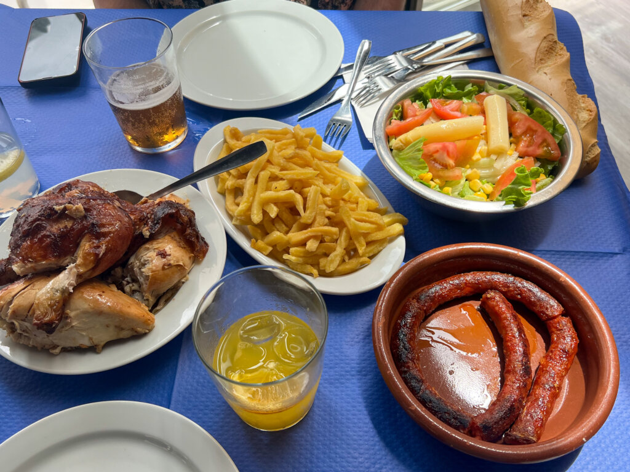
<question>Determine the physical width of the metal salad bowl. In inches, please. Digits only.</question>
<answer>7.7</answer>
<question>Say which is nearer to the lens: the terracotta clay dish or the white ceramic plate @ <243, 238>.</question>
<answer>terracotta clay dish</answer>
<question>For the terracotta clay dish, is its width over 20in? Reply YES or NO.</question>
<answer>NO</answer>
<question>What size is the plate of french fries @ <304, 206> along its longest edge? In inches, please. Digits only.</question>
<answer>8.5</answer>
<question>The white ceramic plate @ <243, 238> — how long is it? In inches, please. Digits only.</question>
<answer>8.4</answer>
<question>Quick one: depth of the plate of french fries @ <304, 206>? In inches, please. Digits only.</question>
<answer>24.2</answer>
